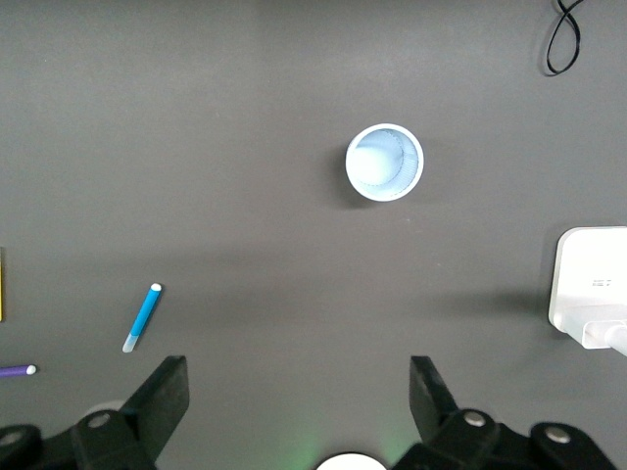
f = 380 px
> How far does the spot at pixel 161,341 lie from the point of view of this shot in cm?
61.6 centimeters
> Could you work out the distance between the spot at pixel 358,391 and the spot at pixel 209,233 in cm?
35.5 centimeters
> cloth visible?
No
